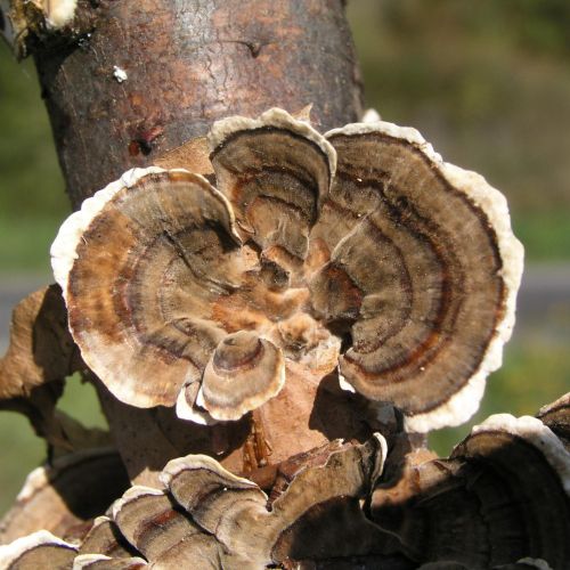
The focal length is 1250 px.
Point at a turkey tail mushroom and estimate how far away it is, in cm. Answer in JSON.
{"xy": [147, 281], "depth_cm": 21.2}
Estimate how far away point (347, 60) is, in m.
0.251
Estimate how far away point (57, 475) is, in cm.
26.9
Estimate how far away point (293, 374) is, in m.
0.215
